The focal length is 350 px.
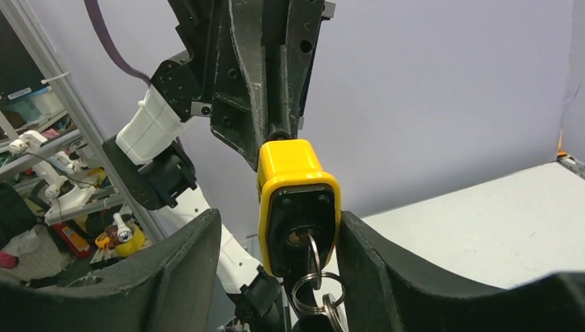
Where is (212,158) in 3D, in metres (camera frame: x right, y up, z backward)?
(-0.189, 0.018, -0.816)

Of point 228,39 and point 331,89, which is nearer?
point 228,39

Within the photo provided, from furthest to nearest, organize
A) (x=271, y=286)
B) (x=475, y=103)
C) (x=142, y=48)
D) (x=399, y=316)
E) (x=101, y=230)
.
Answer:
(x=101, y=230) > (x=475, y=103) > (x=142, y=48) > (x=271, y=286) > (x=399, y=316)

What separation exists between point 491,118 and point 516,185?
0.17m

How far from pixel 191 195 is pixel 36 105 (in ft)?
9.08

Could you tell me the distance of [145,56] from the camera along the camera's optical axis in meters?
0.67

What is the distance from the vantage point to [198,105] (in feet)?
0.78

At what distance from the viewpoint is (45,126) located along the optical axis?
8.327 ft

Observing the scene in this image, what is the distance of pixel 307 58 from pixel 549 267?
0.67m

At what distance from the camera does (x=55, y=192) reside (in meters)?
1.33

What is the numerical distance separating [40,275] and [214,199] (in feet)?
7.39

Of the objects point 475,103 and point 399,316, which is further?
point 475,103

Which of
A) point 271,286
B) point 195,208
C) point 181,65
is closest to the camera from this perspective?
point 181,65

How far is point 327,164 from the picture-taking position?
852mm

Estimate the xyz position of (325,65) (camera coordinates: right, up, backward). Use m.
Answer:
(0.069, 0.209, -0.737)

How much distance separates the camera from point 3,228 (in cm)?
214.4

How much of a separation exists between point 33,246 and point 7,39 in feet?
6.66

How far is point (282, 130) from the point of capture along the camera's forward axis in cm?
17.4

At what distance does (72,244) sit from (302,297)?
110.78 inches

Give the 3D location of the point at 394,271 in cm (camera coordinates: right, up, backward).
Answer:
(2.4, -2.5, -8.2)

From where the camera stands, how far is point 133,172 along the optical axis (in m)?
0.50

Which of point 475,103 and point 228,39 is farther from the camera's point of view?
point 475,103

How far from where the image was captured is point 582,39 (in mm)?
736
